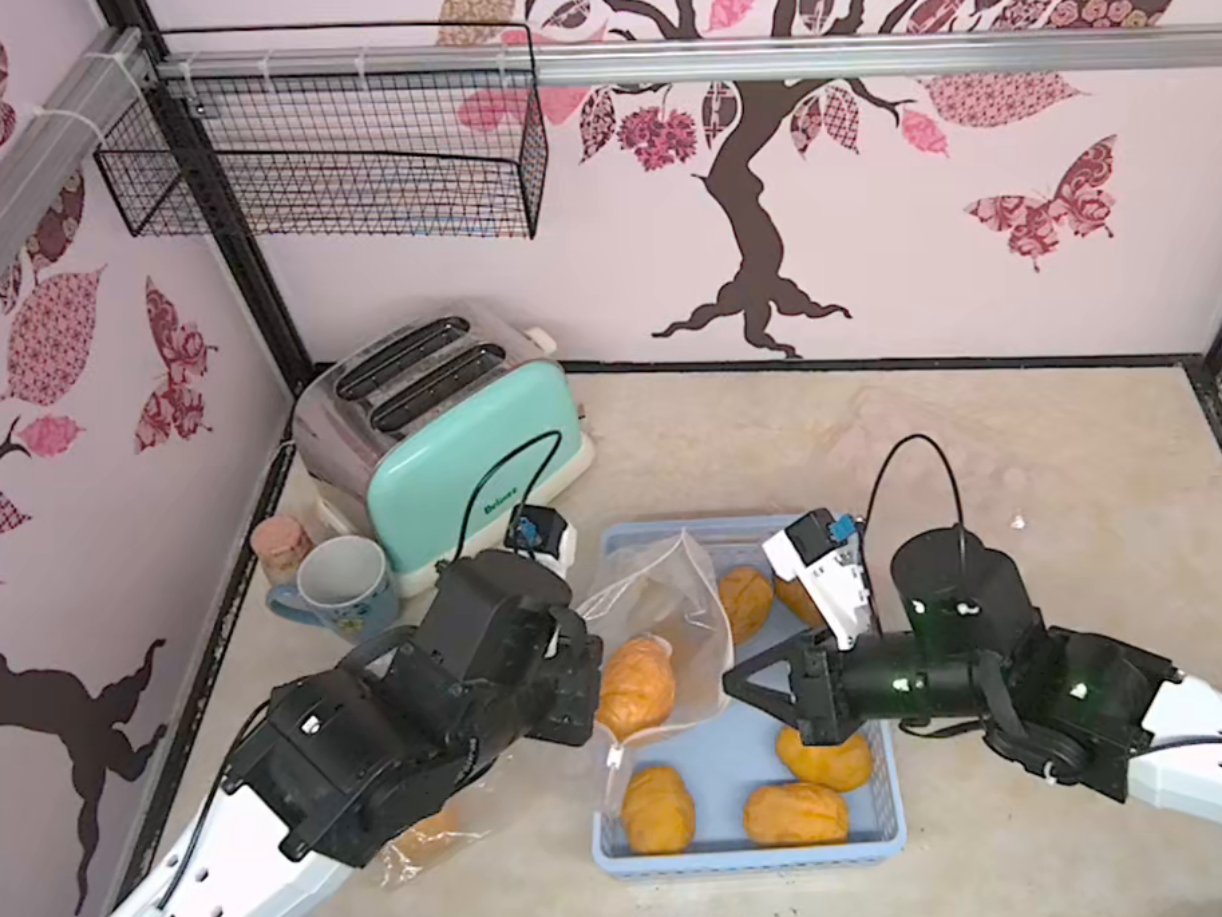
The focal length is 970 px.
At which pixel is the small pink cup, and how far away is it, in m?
(281, 541), 0.933 m
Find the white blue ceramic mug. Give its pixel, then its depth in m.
(341, 574), 0.944 m
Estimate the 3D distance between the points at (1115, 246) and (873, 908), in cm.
80.1
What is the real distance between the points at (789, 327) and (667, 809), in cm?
63.5
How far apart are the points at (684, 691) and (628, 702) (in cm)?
5.9
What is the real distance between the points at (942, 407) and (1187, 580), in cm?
33.3
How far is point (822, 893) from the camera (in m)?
0.831
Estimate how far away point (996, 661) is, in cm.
55.7
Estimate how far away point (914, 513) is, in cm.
110.3
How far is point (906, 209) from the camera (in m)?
1.126
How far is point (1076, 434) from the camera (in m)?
1.173
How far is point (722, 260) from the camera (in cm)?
116.3
